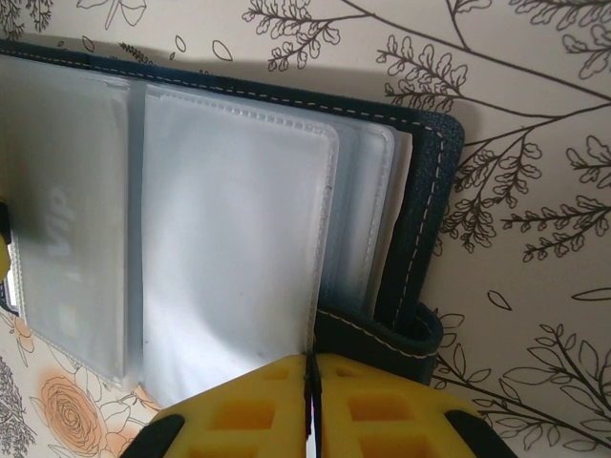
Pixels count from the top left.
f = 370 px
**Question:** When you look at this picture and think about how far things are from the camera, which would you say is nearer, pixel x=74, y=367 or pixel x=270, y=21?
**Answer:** pixel x=270, y=21

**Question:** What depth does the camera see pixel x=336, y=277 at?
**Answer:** 84 millimeters

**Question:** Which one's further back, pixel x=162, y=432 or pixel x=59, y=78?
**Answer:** pixel x=59, y=78

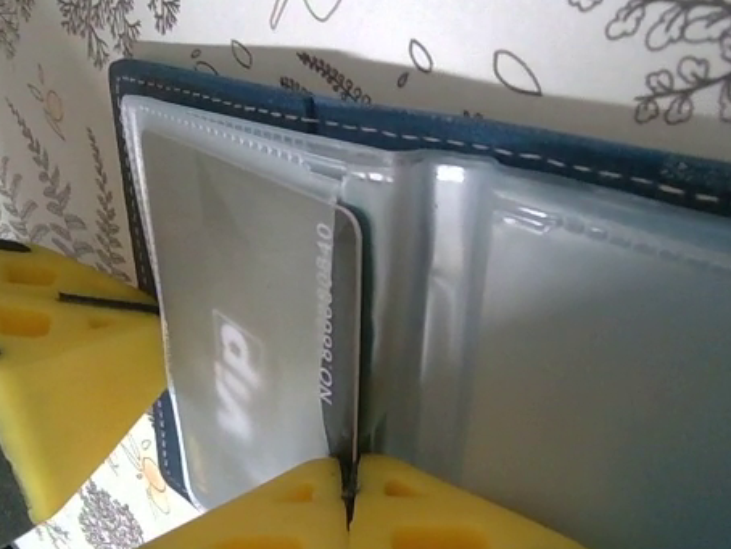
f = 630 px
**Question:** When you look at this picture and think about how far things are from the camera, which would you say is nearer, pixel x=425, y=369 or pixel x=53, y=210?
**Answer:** pixel x=425, y=369

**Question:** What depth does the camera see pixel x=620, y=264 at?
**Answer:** 63 millimeters

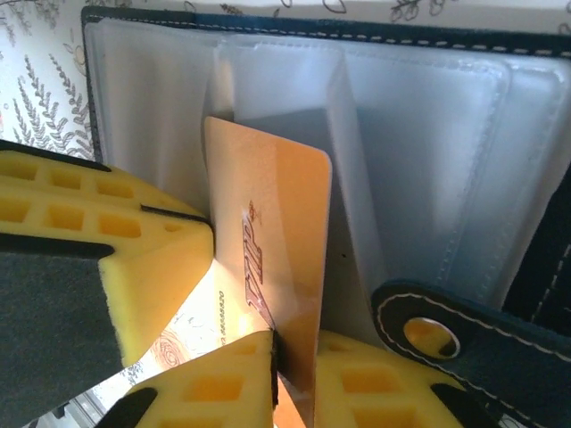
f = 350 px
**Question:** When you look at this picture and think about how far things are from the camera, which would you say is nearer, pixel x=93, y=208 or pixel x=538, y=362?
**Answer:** pixel x=538, y=362

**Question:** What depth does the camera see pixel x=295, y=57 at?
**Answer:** 76 millimeters

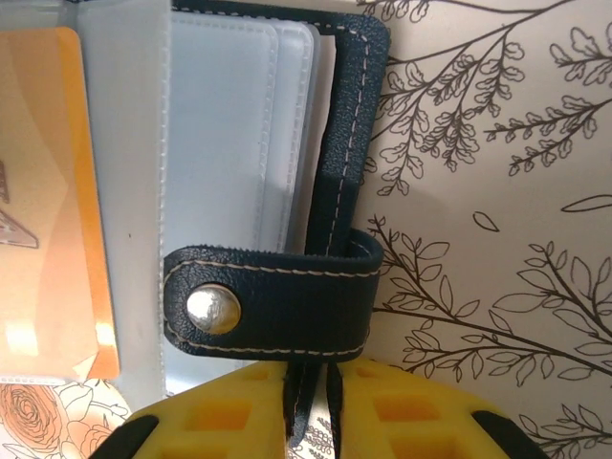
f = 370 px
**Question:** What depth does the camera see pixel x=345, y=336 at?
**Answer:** 72 millimeters

